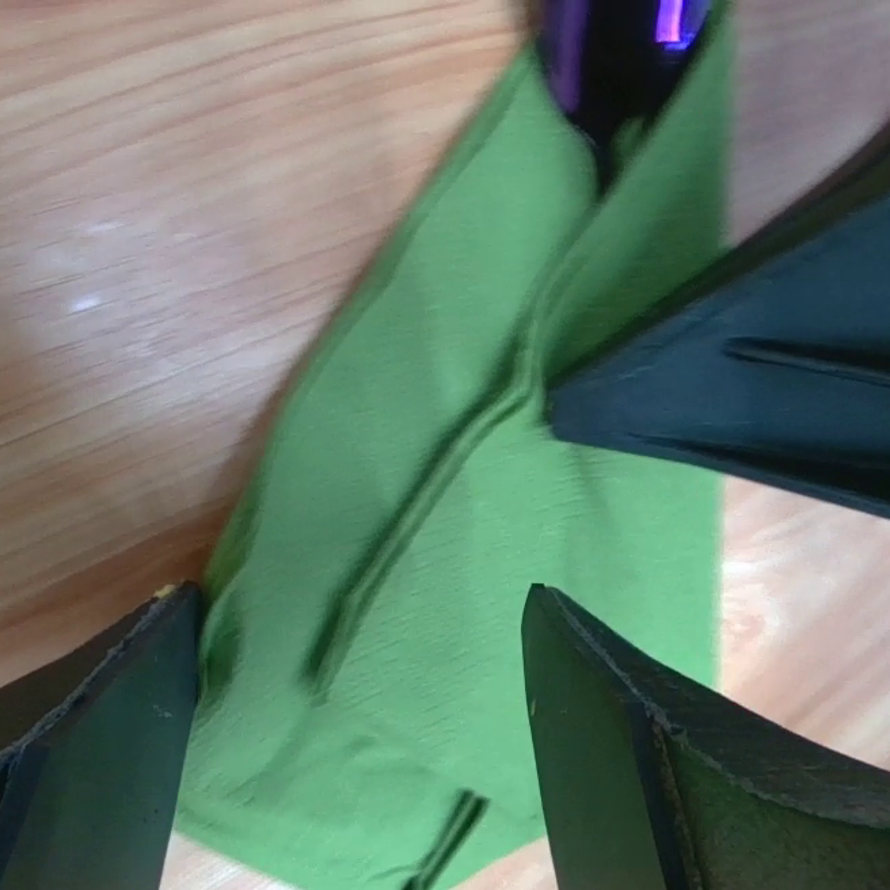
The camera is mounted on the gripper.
### Along the line the hand is pointing, how far ahead of the fingertips does the green napkin located at (421, 506) lie?
a) 0.6 inches b) 1.1 inches c) 0.3 inches
b)

### I need to line up with the green napkin located at (421, 506). How far sideways?
right 0.5 inches

